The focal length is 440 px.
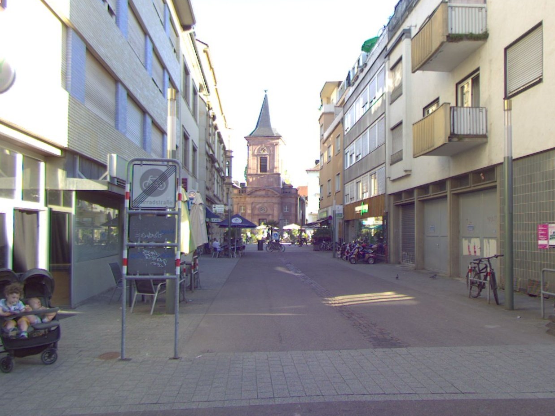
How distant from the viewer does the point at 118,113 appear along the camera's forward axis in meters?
13.3

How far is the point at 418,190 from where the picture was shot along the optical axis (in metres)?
20.3

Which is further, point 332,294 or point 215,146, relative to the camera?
point 215,146

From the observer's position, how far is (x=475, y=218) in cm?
1531

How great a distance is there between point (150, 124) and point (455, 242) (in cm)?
1278

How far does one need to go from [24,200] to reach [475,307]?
9277 mm

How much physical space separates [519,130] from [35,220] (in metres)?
12.1

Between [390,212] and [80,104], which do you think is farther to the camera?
[390,212]

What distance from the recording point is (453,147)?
50.9ft

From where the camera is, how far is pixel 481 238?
14.8 m

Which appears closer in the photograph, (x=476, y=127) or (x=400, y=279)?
(x=476, y=127)

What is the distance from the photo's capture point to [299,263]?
23.1 metres

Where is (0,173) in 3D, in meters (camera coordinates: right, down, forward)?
(-5.68, -0.67, 9.41)

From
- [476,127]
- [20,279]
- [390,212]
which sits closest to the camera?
[20,279]

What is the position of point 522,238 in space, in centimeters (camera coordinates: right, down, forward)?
(674, 79, 1181)

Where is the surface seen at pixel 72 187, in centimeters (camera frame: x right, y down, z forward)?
(-434, -41, 961)

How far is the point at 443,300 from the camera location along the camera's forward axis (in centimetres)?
1004

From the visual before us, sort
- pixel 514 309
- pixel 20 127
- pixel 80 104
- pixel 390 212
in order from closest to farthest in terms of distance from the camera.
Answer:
pixel 20 127
pixel 514 309
pixel 80 104
pixel 390 212

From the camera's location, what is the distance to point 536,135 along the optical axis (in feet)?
36.6

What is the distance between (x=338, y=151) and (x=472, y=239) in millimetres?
23596

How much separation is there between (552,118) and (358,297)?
6.35 metres

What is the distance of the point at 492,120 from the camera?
13303 mm

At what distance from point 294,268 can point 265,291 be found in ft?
30.1
